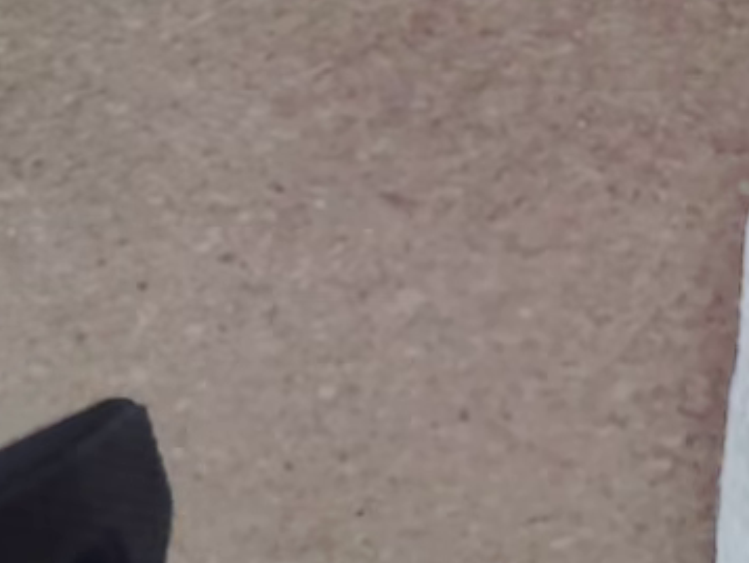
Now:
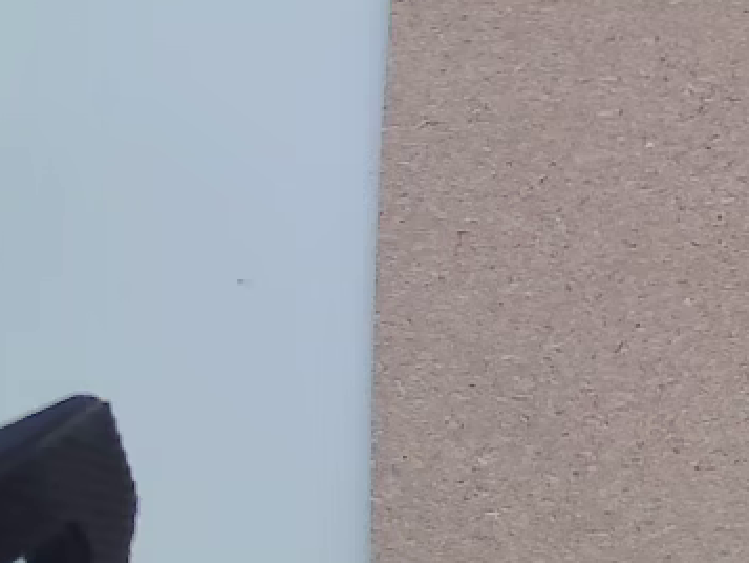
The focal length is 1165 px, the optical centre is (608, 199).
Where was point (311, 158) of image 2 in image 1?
out of view
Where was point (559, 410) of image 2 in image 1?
out of view
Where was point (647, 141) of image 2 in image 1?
out of view
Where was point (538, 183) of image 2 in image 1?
out of view
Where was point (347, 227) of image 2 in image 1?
out of view
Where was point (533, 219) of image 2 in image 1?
out of view
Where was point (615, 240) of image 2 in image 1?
out of view
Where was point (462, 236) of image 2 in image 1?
out of view
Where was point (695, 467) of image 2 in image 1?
out of view
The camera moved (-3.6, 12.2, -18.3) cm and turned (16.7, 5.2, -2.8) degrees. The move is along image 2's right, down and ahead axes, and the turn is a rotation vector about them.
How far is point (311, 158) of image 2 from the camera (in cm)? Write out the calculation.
Match in image 1: out of view, so can't triangulate
Estimated depth: about 27.8 cm
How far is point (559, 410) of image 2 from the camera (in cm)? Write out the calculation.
Match in image 1: out of view, so can't triangulate
Estimated depth: about 27.2 cm
